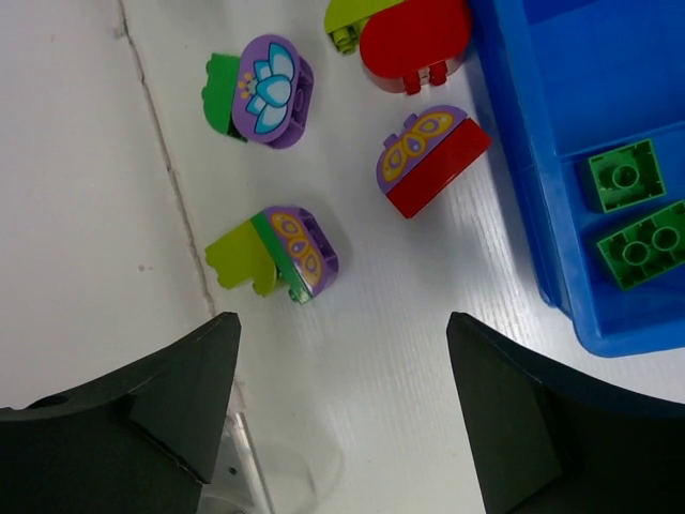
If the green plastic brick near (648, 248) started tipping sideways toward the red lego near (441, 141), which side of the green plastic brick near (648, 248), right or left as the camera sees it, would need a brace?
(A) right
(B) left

(B)

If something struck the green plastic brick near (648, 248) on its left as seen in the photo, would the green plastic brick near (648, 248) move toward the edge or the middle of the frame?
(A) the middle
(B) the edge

(B)

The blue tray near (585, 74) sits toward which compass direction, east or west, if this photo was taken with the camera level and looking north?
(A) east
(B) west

(A)

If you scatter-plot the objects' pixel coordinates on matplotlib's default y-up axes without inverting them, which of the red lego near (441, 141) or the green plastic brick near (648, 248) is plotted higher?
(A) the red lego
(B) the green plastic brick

(B)

